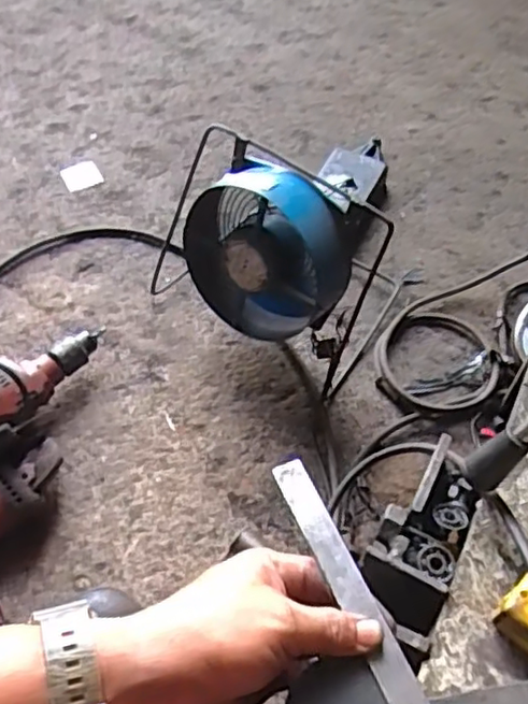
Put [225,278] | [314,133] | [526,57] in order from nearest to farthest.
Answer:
[225,278]
[314,133]
[526,57]

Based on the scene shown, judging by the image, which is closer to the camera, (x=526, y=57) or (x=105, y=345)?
(x=105, y=345)

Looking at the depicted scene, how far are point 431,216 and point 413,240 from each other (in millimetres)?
64

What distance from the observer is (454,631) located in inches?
17.91

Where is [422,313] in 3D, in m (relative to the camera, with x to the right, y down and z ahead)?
(0.222, -0.055, 0.985)

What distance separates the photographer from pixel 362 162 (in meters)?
1.098

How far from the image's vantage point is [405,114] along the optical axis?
1226 mm

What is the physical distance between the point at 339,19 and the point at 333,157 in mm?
443

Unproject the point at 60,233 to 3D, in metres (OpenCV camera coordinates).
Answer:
(-0.312, -0.182, 1.076)

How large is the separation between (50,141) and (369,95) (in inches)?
22.39

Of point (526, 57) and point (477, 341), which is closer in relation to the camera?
point (477, 341)

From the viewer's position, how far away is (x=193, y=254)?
898mm

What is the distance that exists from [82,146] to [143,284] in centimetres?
33.5

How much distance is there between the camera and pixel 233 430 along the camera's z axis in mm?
877

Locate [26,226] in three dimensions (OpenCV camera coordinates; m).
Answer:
(-0.365, -0.194, 1.076)

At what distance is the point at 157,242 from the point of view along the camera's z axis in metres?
1.057

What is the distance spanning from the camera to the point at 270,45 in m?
1.331

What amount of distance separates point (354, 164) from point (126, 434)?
552mm

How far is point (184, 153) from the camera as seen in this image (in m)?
1.166

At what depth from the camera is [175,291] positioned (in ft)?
3.304

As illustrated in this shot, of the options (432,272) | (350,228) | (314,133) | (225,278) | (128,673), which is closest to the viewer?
(128,673)

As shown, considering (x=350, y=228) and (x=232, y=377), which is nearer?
(x=350, y=228)

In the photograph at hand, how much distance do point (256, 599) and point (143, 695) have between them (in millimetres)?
69
